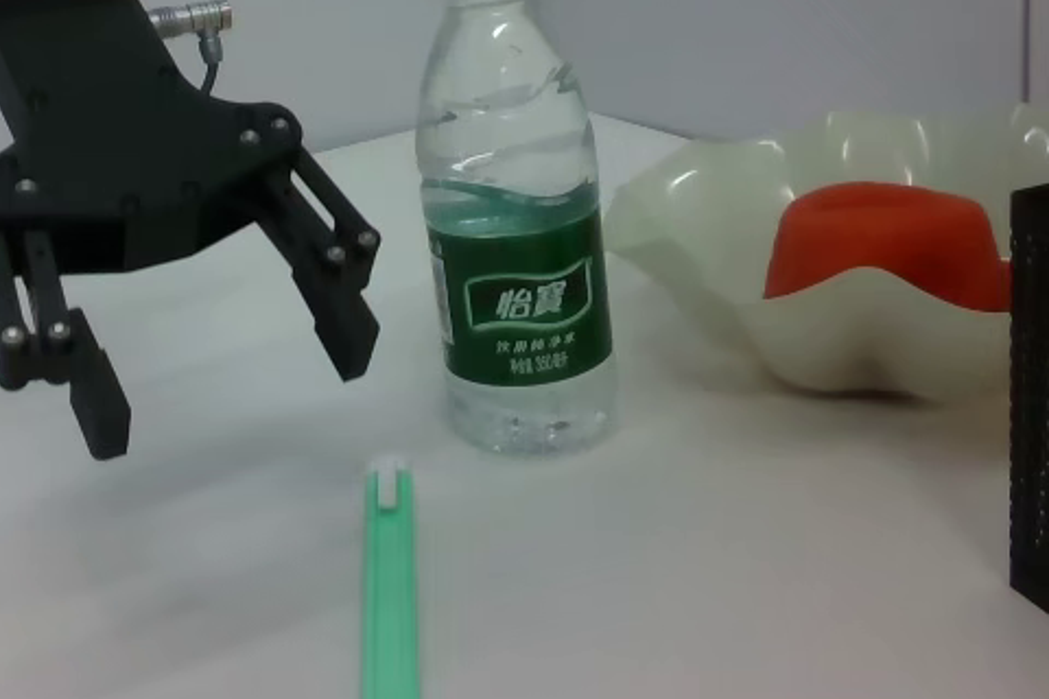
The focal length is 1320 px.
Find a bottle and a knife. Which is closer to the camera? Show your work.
Bottle: pixel (521, 261), depth ≈ 42.8 cm
Knife: pixel (394, 597), depth ≈ 37.2 cm
Comparison: 37.2 < 42.8
Answer: knife
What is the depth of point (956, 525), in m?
0.383
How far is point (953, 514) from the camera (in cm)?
38.8
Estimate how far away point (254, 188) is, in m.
0.362
